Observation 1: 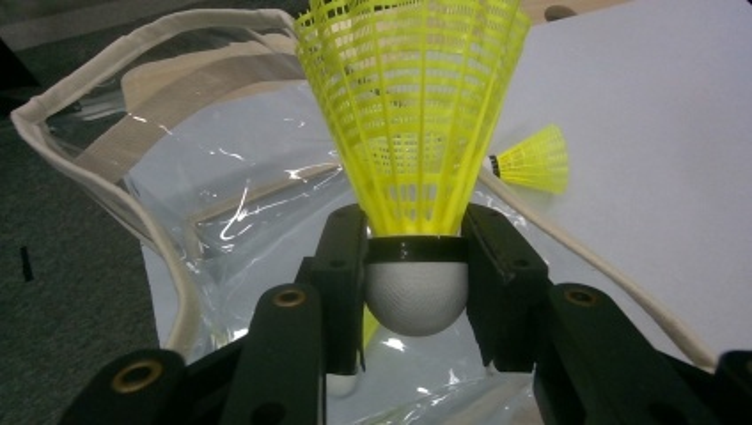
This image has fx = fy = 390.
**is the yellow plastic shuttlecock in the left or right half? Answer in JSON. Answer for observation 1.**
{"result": "right"}

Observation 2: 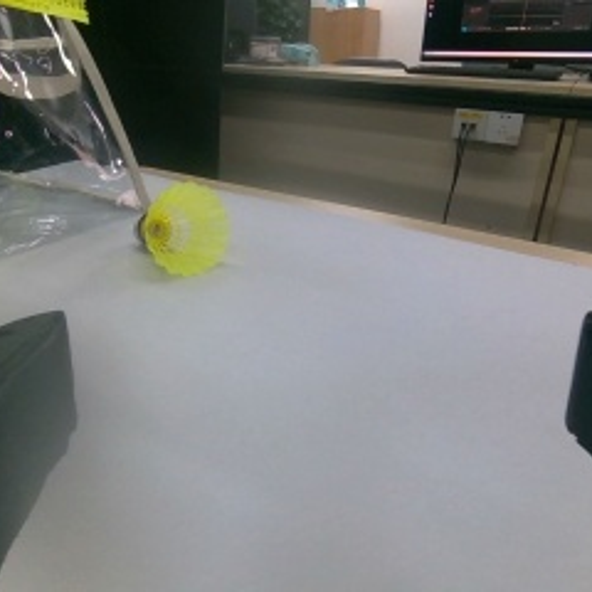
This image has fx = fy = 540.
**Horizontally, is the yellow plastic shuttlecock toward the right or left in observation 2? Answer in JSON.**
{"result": "left"}

